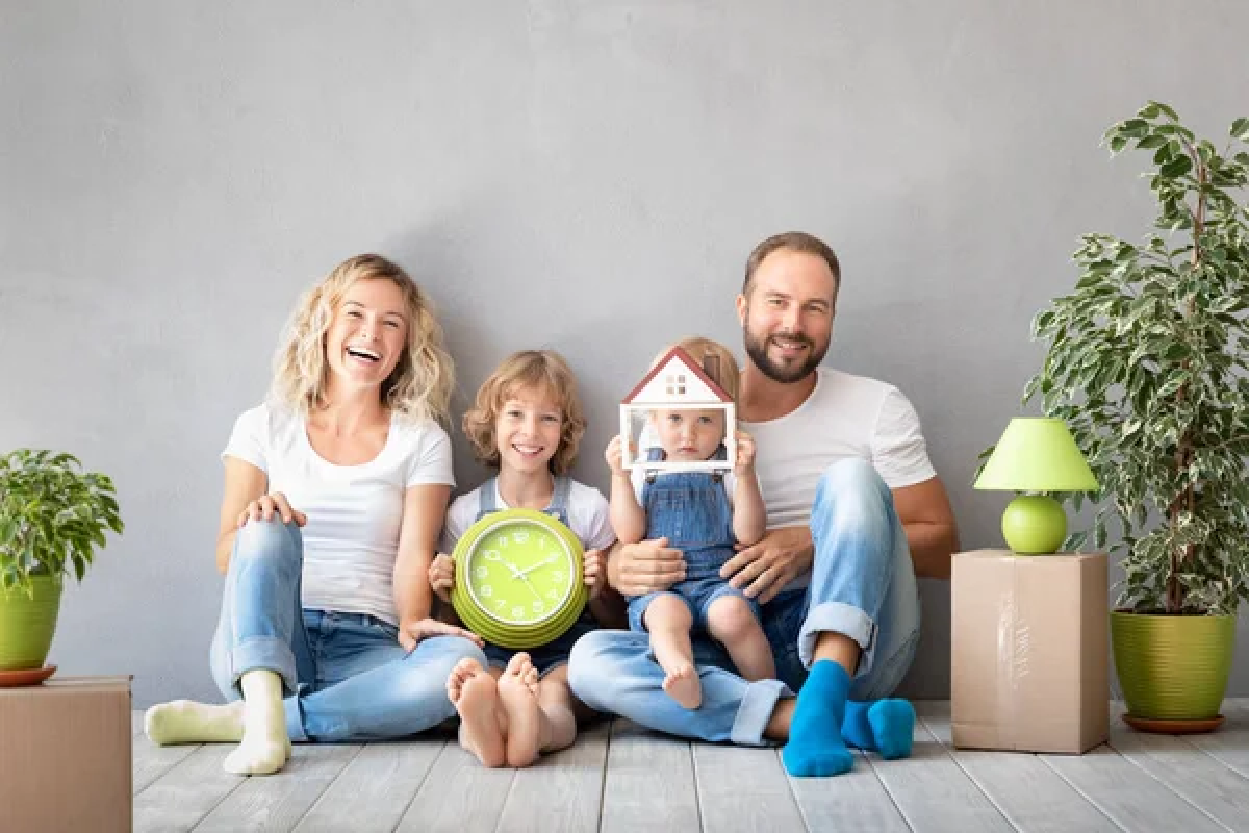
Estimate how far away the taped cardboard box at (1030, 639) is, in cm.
272.5
